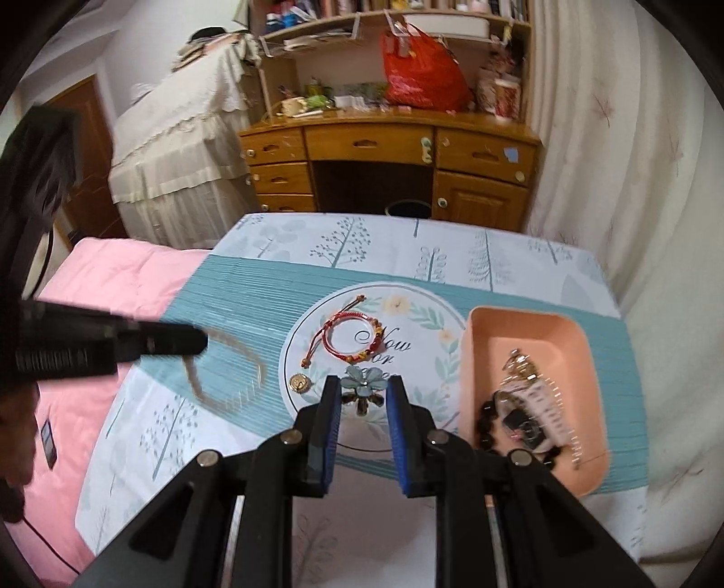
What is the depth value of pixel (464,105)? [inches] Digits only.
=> 32.4
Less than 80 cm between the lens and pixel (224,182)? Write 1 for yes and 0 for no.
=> 0
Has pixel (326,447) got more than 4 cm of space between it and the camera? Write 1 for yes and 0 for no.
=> 1
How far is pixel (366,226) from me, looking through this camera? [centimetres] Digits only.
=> 42.4
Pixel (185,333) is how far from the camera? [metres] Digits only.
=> 0.125
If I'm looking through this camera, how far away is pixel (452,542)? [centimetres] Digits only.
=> 4.1
